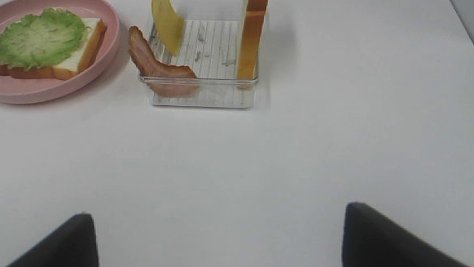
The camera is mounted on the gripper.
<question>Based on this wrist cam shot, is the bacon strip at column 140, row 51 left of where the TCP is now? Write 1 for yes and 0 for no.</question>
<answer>1</answer>
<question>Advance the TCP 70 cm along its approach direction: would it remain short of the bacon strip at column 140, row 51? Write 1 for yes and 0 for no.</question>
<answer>0</answer>
